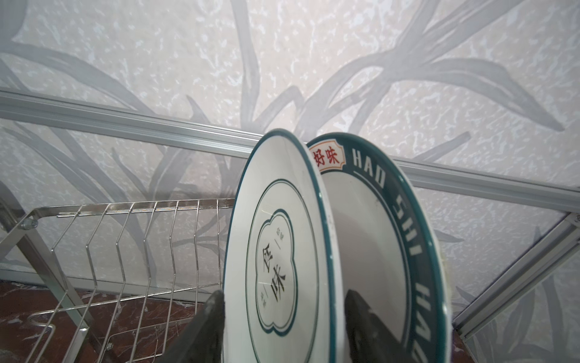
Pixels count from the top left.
closer: the point at (99, 112) or the point at (210, 242): the point at (99, 112)
the point at (241, 87) distance to camera: 287 millimetres
the point at (44, 161) observed depth: 346 millimetres
